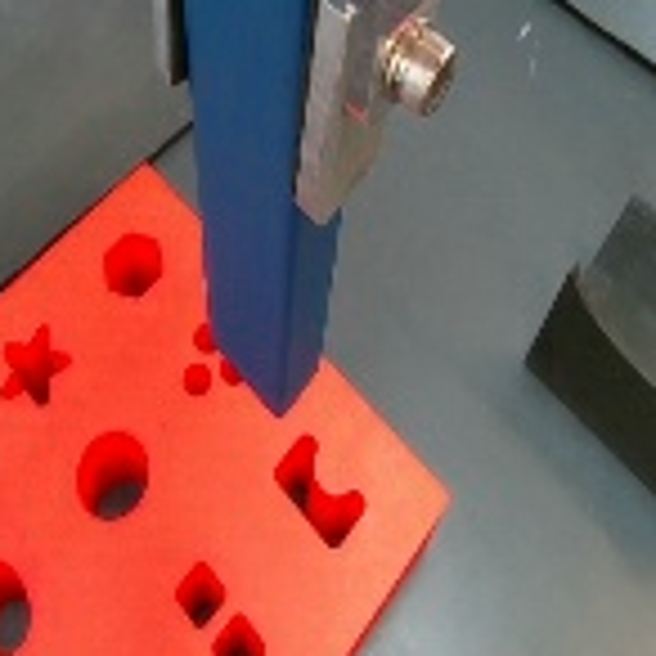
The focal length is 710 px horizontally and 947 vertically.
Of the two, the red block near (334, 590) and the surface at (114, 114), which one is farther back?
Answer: The surface at (114, 114).
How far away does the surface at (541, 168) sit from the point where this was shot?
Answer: Approx. 51.8 centimetres.
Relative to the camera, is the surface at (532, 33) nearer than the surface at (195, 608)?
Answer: No.
